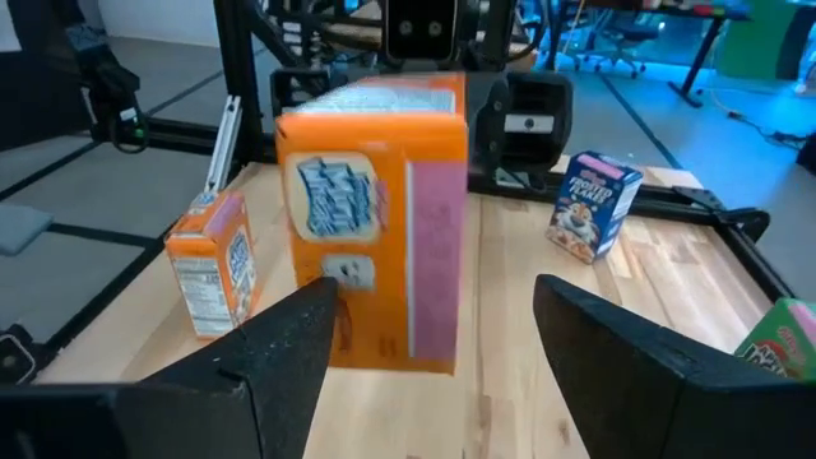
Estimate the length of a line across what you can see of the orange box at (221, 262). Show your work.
Actual span: about 7.2 cm
Endpoints: (175, 271), (253, 257)
Apparent span = sqrt((253 - 175)^2 + (271 - 257)^2) = 79 px
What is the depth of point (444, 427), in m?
0.340
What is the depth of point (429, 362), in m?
0.114
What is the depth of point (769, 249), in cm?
211.6
